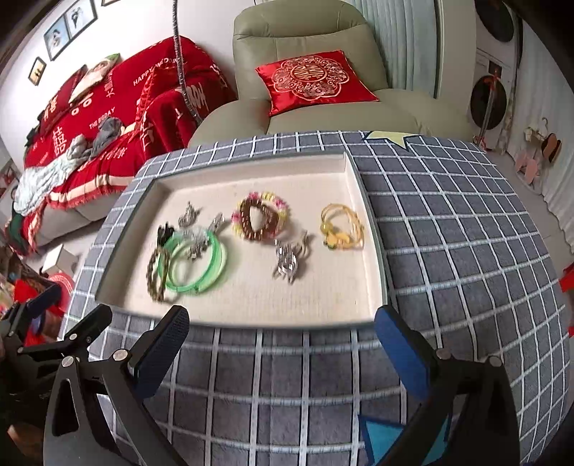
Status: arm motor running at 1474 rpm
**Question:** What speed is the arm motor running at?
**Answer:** The arm motor is running at 1474 rpm.

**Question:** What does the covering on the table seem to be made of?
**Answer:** Woven fabric

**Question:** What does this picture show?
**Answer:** It shows a tray of bracelets and other small jewellery-like items on a table with a checked cloth, in a room with an armchair and a sofa, with dark gripper parts at the edge of the view.

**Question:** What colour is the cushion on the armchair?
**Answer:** Red with a pale pattern

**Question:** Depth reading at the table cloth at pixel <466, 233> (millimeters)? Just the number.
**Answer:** 193

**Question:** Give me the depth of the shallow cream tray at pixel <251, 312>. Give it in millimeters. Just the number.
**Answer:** 185

